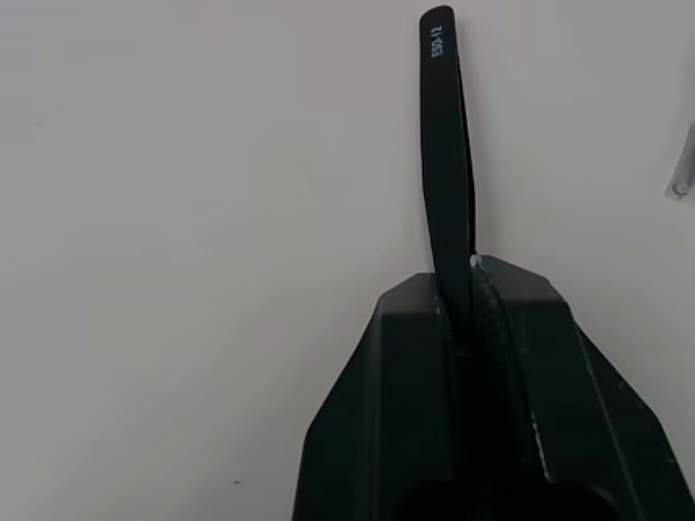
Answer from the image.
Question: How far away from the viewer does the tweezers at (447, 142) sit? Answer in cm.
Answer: About 11.4 cm from the camera.

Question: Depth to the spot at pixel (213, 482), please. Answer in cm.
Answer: 8.5 cm from the camera.

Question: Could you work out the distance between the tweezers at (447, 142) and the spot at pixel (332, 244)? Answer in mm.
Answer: Just about 29 mm.

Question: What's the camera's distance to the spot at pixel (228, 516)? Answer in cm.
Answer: Roughly 8.2 cm from the viewpoint.

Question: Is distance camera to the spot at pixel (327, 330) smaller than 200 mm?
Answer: Yep.

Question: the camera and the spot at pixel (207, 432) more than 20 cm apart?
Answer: Nope.

